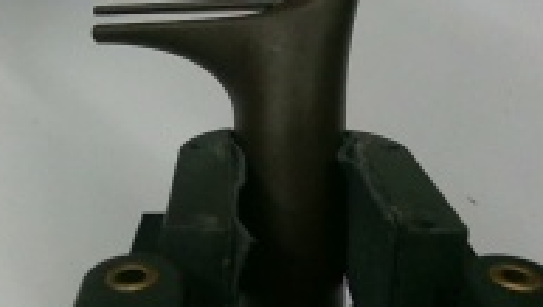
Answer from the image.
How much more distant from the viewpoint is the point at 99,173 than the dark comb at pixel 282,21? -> 13.0 cm
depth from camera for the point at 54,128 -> 22.2 cm
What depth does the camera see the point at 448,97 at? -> 22.9 cm
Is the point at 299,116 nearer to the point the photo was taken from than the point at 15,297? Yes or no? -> Yes
